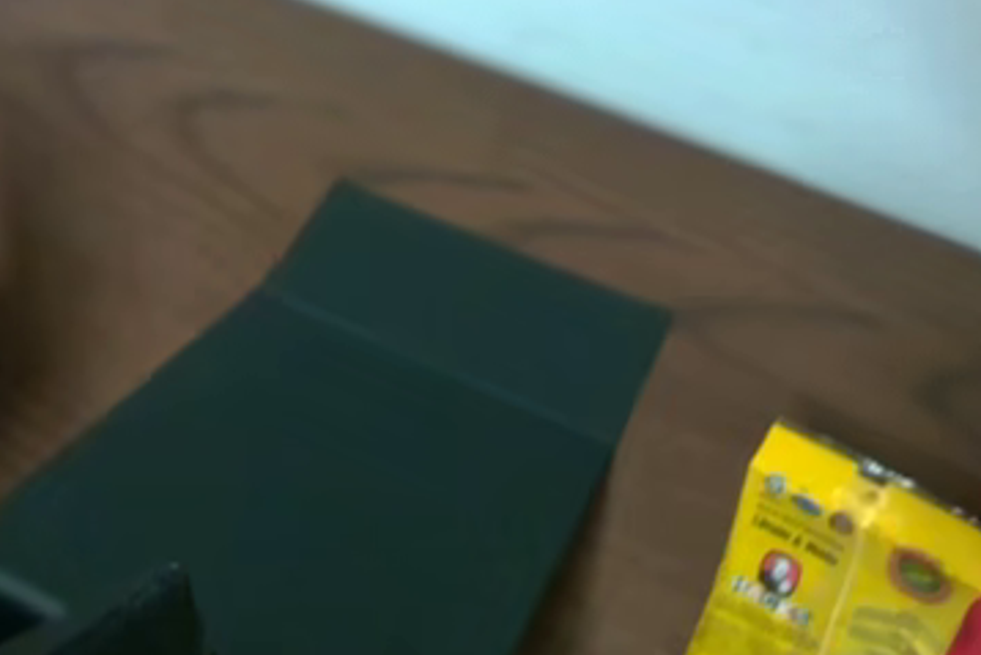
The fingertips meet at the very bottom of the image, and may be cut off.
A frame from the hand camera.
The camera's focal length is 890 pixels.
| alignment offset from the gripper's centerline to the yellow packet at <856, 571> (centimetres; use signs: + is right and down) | 9.9, 18.7 |
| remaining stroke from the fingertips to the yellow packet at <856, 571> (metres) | 0.226 |
